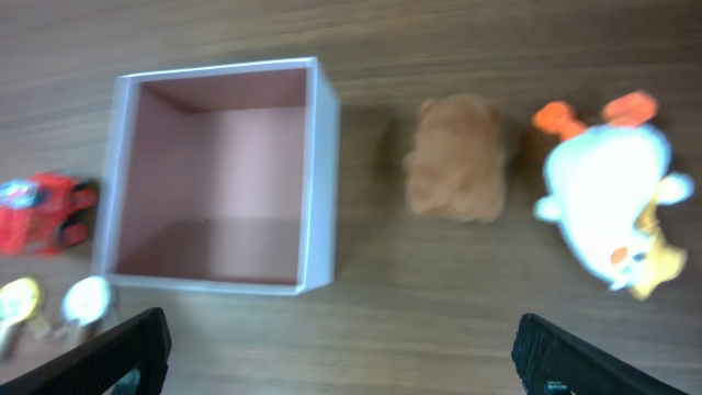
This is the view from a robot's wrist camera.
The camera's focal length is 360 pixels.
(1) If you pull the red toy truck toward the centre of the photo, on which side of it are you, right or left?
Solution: Right
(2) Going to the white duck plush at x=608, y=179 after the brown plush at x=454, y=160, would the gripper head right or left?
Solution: Right
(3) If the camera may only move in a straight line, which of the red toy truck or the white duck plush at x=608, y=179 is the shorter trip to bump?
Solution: The white duck plush
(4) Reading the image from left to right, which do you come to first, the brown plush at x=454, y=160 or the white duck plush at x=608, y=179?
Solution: The brown plush
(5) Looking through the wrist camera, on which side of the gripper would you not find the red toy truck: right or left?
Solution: Right
